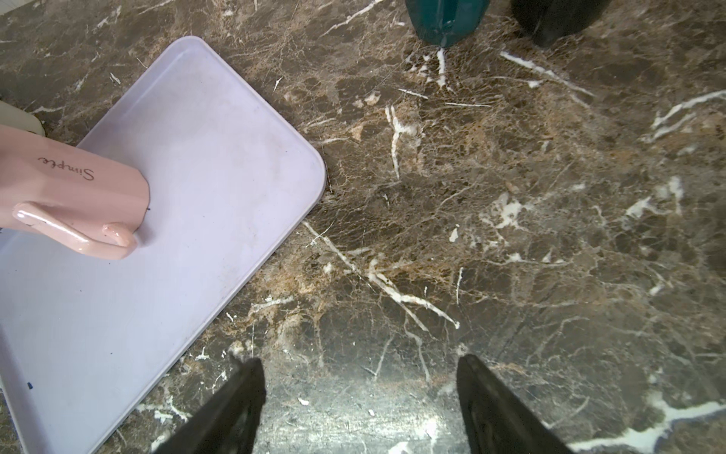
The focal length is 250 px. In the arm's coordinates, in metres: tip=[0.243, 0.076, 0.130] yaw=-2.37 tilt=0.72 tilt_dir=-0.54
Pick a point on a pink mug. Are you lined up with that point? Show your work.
Pink mug: pixel (72, 196)
Spot straight below the gripper: (392, 323)
Error right in the image: about -0.269 m
Error up in the image: about 0.101 m
Image right, in the arm's axes = (cos(yaw), sin(yaw)) = (cos(-2.37), sin(-2.37)) = (-0.717, -0.697)
Image up, in the arm's axes = (-sin(yaw), cos(yaw)) = (0.697, -0.717)
Move = error right * image right + error up * image up = -0.269 * (-0.717, -0.697) + 0.101 * (0.697, -0.717) = (0.263, 0.115) m
Target = tip + move = (0.243, 0.076) + (0.263, 0.115) = (0.506, 0.191) m
Length of the move = sqrt(0.263^2 + 0.115^2) = 0.287 m
Lined up (within 0.02 m)? 0.287 >= 0.02, so no
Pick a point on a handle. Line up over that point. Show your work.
Handle: pixel (87, 243)
Spot straight below the gripper: (392, 323)
Error right in the image: about -0.271 m
Error up in the image: about 0.066 m
Image right, in the arm's axes = (cos(yaw), sin(yaw)) = (cos(-2.37), sin(-2.37)) = (-0.717, -0.697)
Image up, in the arm's axes = (-sin(yaw), cos(yaw)) = (0.697, -0.717)
Move = error right * image right + error up * image up = -0.271 * (-0.717, -0.697) + 0.066 * (0.697, -0.717) = (0.240, 0.142) m
Target = tip + move = (0.243, 0.076) + (0.240, 0.142) = (0.483, 0.218) m
Length of the move = sqrt(0.240^2 + 0.142^2) = 0.279 m
Lined up already (within 0.02 m)? 0.279 >= 0.02, so no
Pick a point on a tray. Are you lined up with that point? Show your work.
Tray: pixel (99, 322)
Spot straight below the gripper: (392, 323)
Error right in the image: about -0.302 m
Error up in the image: about -0.005 m
Image right, in the arm's axes = (cos(yaw), sin(yaw)) = (cos(-2.37), sin(-2.37)) = (-0.717, -0.697)
Image up, in the arm's axes = (-sin(yaw), cos(yaw)) = (0.697, -0.717)
Move = error right * image right + error up * image up = -0.302 * (-0.717, -0.697) + (-0.005) * (0.697, -0.717) = (0.213, 0.214) m
Target = tip + move = (0.243, 0.076) + (0.213, 0.214) = (0.456, 0.290) m
Length of the move = sqrt(0.213^2 + 0.214^2) = 0.302 m
Lined up (within 0.02 m)? 0.302 >= 0.02, so no
